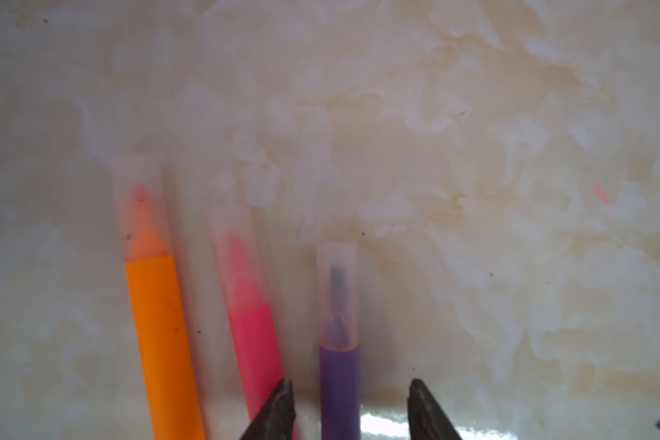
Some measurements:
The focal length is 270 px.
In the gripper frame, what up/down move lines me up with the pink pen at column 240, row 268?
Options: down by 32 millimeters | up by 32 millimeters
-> up by 32 millimeters
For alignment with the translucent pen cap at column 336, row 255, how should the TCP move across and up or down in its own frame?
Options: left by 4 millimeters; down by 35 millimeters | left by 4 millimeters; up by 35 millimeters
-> left by 4 millimeters; up by 35 millimeters
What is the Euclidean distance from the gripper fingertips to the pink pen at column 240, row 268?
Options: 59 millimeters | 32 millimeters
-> 59 millimeters
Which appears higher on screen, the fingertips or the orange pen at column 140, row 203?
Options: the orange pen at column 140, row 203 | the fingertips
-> the orange pen at column 140, row 203
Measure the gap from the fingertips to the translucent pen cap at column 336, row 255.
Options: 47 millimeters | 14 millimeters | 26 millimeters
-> 47 millimeters
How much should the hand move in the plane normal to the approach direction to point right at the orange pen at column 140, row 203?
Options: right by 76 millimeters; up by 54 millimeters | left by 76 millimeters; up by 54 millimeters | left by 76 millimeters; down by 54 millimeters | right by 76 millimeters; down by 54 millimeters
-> left by 76 millimeters; up by 54 millimeters
